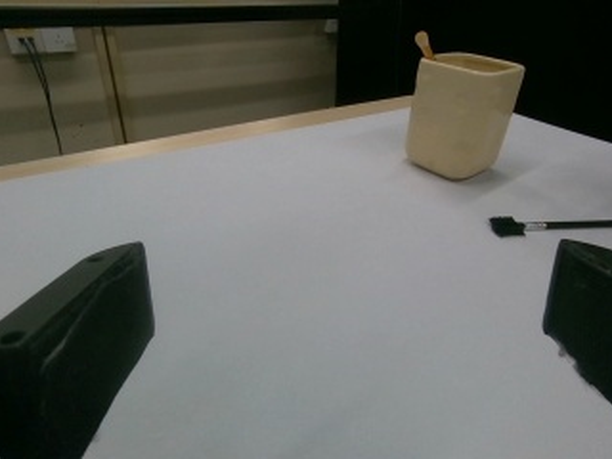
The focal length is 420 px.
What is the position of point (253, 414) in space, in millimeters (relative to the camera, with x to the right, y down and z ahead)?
(-26, 91, 203)

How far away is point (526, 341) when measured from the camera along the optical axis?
0.251 metres

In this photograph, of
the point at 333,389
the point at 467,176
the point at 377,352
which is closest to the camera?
the point at 333,389

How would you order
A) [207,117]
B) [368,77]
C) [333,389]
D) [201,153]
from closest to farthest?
1. [333,389]
2. [201,153]
3. [368,77]
4. [207,117]

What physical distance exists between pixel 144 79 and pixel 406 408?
4.944ft

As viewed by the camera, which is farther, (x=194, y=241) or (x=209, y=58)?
(x=209, y=58)

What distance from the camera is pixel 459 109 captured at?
392mm

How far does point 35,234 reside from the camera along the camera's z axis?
32.0cm

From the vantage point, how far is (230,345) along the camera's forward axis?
23.8cm

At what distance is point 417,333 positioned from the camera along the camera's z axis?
0.826 ft

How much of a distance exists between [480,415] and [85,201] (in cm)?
34.3

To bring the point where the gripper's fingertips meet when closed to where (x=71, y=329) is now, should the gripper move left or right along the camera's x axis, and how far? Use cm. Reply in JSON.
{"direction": "left", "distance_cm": 4.6}

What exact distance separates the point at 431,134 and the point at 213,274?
0.266 metres

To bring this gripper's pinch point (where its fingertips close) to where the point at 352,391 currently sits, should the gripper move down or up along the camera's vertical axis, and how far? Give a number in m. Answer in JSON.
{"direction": "down", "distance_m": 0.077}

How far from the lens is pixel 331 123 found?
0.567m

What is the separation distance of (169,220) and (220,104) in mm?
1406

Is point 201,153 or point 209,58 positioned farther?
point 209,58

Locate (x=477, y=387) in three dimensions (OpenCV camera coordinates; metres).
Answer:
(0.092, 0.085, 0.222)

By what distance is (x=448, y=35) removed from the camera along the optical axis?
1199 millimetres

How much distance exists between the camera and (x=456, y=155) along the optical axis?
41.4 centimetres

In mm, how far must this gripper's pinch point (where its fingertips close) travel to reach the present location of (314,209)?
259

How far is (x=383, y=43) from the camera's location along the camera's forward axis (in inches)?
54.20

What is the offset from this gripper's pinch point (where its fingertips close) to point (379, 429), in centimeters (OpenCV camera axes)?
(2.6, 8.9, 8.6)

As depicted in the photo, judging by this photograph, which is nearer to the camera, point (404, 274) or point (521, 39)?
point (404, 274)

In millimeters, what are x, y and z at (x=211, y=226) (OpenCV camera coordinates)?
(-78, -2, 340)

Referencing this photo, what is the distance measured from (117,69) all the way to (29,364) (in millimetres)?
1549

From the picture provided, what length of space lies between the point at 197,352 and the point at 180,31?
147.3cm
